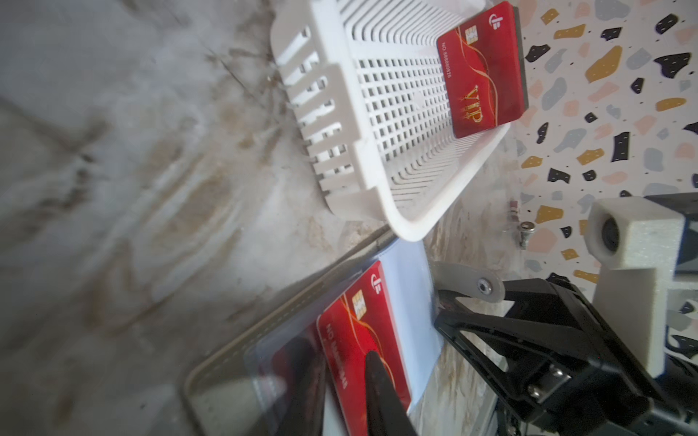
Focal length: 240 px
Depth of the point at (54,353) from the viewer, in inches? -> 2.2 inches
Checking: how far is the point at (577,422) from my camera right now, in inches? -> 5.5 inches
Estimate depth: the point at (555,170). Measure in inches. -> 22.3 inches
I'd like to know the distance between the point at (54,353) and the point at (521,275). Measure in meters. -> 0.618 meters
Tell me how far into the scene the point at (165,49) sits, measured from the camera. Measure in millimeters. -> 74 millimeters
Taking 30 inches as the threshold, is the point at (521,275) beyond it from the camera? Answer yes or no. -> no
